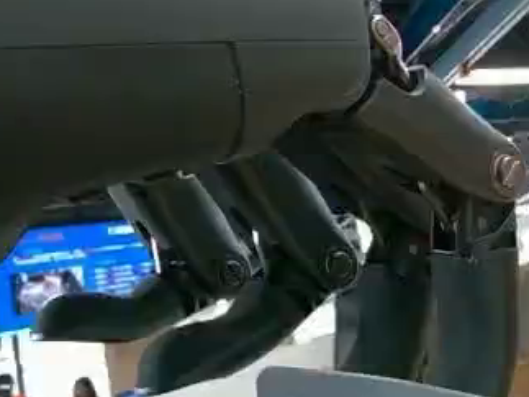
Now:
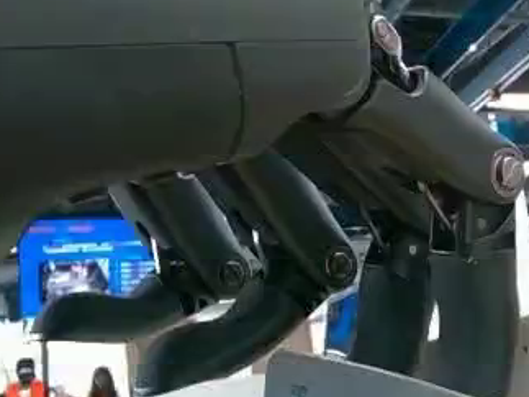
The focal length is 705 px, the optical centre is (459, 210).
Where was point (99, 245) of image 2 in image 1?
[71, 253]
